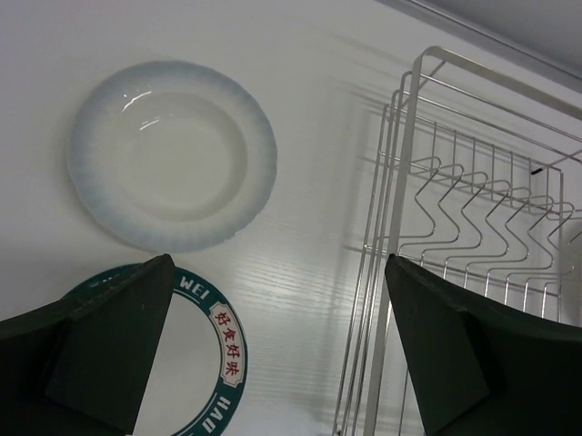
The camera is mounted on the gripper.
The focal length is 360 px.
range to the blue lettered-rim plate at 193,395 from gripper tips: 22.9 cm
the white plate at 173,153 horizontal side vs hand: left
the dish rack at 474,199 left or right of hand: right
forward distance from fingertips along the tool axis to the dish rack: 22.6 cm
